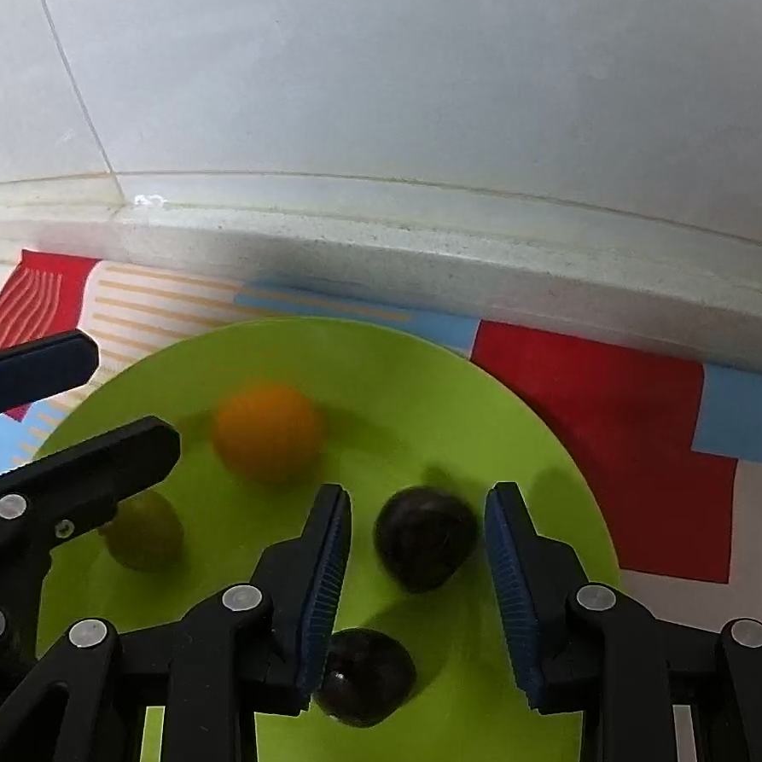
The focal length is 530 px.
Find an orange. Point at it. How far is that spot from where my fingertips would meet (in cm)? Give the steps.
Where the fingertips would meet: at (421, 501), depth ~ 12.9 cm
Orange: at (270, 433), depth ~ 15.9 cm
Ahead = object depth - fingertip depth = 15.9 - 12.9 = 3.0 cm
Right of the fingertips ~ -4.7 cm
Down from the fingertips ~ -1.3 cm
Distance = sqrt(ahead**2 + right**2 + down**2) = sqrt(3.0**2 + (-4.7)**2 + (-1.3)**2) = 5.7 cm
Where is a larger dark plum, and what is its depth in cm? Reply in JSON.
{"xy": [427, 539], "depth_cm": 13.2}
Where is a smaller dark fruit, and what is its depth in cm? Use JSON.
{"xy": [365, 676], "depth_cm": 11.2}
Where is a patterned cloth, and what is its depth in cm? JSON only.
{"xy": [666, 445], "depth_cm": 16.6}
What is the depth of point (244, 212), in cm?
20.8
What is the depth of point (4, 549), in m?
0.07
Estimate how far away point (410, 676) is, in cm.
11.7
